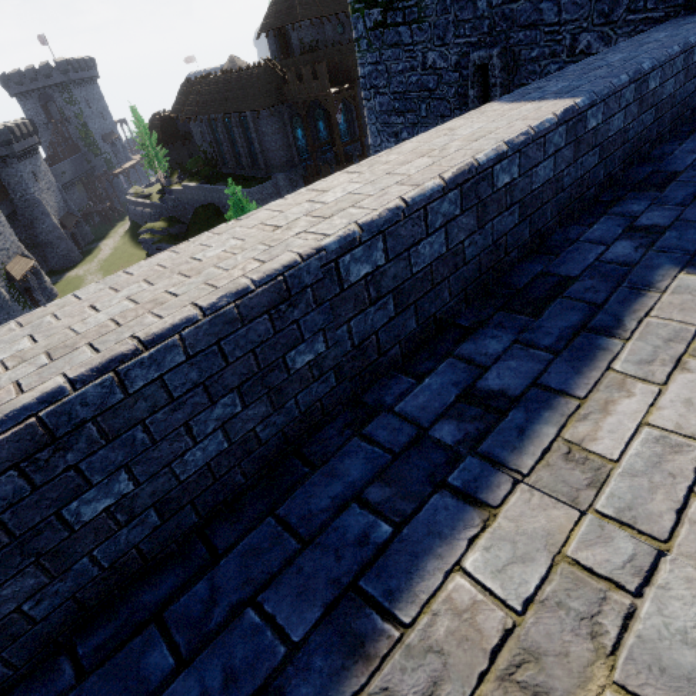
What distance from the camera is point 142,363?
1772mm

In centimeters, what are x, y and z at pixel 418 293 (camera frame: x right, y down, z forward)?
(45, -35, 295)

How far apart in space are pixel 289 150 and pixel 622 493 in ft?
156

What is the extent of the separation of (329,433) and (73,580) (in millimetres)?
1357

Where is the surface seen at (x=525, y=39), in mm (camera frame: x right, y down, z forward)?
(3613, -6313, 9373)

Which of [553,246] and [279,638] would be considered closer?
[279,638]

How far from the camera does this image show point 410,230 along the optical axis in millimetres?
2712

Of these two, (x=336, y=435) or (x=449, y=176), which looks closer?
(x=336, y=435)

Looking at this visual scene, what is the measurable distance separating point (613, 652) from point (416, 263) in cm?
206

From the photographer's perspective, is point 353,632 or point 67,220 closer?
point 353,632

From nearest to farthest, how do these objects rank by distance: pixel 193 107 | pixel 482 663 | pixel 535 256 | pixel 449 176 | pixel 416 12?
pixel 482 663 → pixel 449 176 → pixel 535 256 → pixel 416 12 → pixel 193 107

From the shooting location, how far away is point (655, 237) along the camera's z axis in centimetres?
380

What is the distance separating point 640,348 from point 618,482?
3.42ft

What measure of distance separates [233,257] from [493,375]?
1.66 m

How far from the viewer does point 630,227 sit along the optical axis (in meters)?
4.04

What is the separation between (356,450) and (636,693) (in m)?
1.42

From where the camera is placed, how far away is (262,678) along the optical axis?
1.67m

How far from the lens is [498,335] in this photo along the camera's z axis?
121 inches

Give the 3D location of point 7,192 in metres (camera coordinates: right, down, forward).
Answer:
(-41.72, -19.13, 54.72)

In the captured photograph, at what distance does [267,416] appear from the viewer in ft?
7.64

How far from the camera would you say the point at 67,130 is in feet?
248

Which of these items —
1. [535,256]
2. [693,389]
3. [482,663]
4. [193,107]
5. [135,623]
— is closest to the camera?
[482,663]

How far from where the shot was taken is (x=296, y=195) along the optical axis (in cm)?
311
